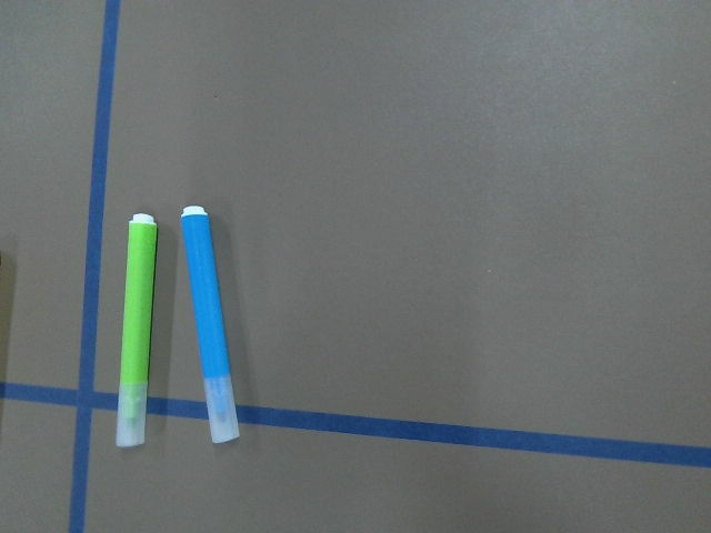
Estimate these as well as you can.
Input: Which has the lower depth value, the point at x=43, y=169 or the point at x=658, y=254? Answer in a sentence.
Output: The point at x=658, y=254 is nearer.
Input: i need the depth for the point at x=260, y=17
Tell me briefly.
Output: 30.6 cm.
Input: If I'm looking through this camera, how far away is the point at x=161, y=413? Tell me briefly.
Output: 30.1 cm, roughly.
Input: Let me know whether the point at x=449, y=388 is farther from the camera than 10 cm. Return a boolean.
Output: true
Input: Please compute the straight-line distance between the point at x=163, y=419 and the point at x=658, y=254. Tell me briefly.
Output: Just about 28.8 cm.
